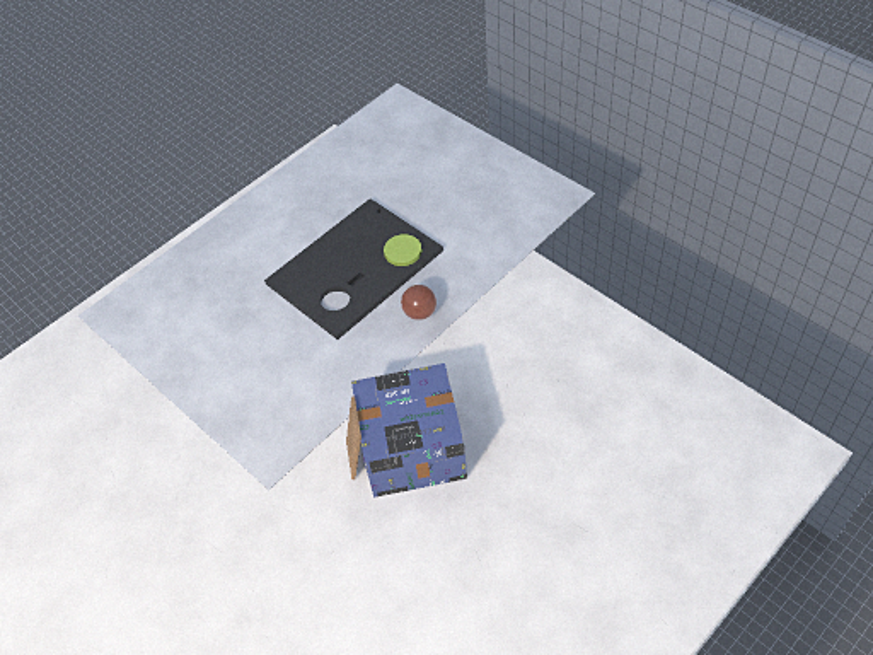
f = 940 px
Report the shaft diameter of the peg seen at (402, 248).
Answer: approx. 4.8 centimetres
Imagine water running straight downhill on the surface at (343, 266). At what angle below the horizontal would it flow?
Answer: approx. 0°
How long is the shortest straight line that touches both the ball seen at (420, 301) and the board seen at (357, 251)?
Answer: approx. 2.8 centimetres
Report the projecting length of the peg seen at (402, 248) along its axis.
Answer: approx. 0.7 centimetres
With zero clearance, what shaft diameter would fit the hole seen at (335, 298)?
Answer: approx. 3.7 centimetres
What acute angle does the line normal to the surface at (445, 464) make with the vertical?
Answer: approx. 90°
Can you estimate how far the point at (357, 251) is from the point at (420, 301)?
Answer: approx. 14.2 centimetres
